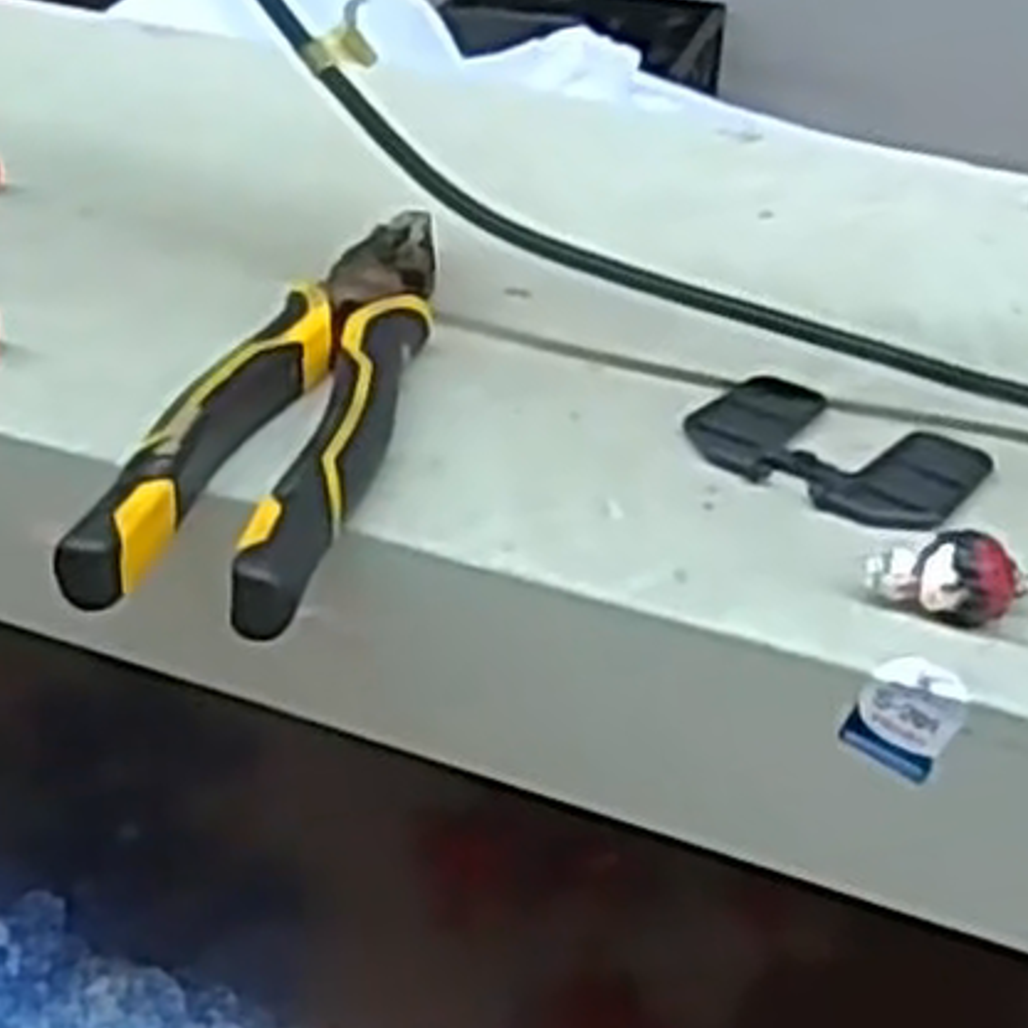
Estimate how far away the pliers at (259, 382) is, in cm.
44.7
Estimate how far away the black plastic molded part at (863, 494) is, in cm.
44.5
